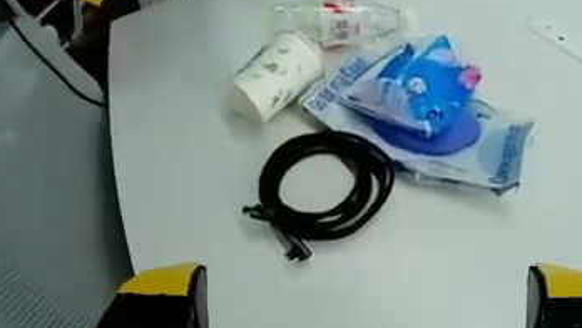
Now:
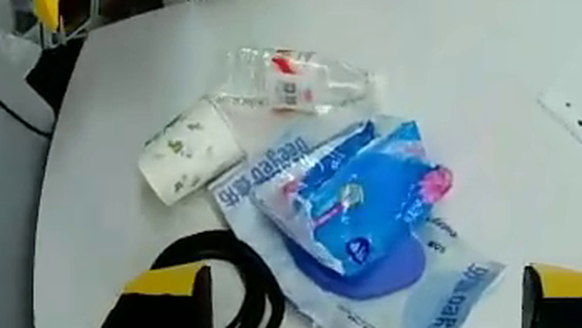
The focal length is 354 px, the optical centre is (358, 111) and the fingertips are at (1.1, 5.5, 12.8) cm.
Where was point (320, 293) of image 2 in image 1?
[412, 156]
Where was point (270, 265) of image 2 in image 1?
[373, 142]
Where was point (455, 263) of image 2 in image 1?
[500, 125]
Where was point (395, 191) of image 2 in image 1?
[447, 81]
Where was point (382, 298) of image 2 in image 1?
[457, 153]
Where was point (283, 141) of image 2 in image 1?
[348, 61]
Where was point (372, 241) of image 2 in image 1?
[442, 112]
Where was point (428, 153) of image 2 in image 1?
[459, 58]
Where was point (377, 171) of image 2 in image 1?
[429, 70]
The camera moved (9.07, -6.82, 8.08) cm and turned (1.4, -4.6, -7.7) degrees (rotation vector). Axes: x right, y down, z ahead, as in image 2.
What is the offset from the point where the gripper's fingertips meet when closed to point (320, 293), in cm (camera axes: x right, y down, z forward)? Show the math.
Match in image 1: (412, 156)
Lens distortion: too large to triangulate
Depth ≈ 21.1 cm
Right of the camera ≈ -2.5 cm
Down from the camera ≈ 12.1 cm
Offset = (right, down, depth) - fingertips = (-2.5, 12.1, 21.1) - (1.1, 5.5, 12.8) = (-3.6, 6.6, 8.3) cm
Is that point where the fingertips would close? no
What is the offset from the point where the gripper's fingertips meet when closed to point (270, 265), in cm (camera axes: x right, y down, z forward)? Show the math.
Match in image 1: (373, 142)
Lens distortion: noticeable, but triangulation still works here
Corrected for the turn = (373, 142) rotated by (-1.4, 4.6, 7.7) degrees = (397, 155)
Parallax in x = 397 - 270 = 127 px
Pixels from centre = 397 - 358 = 39 px
Depth = (focal length · move right - pixels from centre · move ahead) / parallax = (354 · 9.07 - 39 · 8.08) / 127 = (3210.78 - 315.12) / 127 = 2895.66 / 127 = 22.8 cm
Right of the camera ≈ -6.3 cm
Down from the camera ≈ 10.9 cm
Offset = (right, down, depth) - fingertips = (-6.3, 10.9, 22.8) - (1.1, 5.5, 12.8) = (-7.4, 5.4, 10.0) cm
Is that point where the fingertips would close? no
